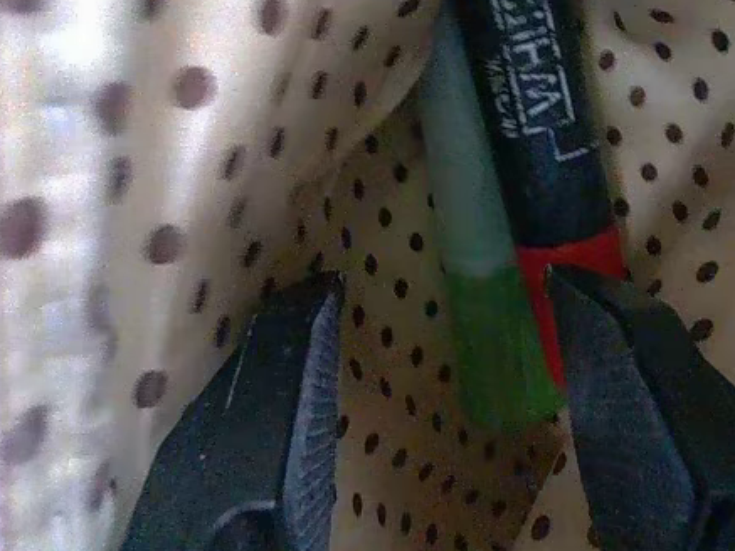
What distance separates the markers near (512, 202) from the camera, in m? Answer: Maybe 0.114 m.
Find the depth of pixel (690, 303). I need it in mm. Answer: 102 mm.
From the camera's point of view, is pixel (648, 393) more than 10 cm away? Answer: No
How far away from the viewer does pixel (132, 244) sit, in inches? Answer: Pixel (132, 244) sits about 2.6 in away.
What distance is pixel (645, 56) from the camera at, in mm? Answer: Somewhere near 109 mm.
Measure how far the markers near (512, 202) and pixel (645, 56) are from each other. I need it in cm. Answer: About 3.4 cm, straight-line.
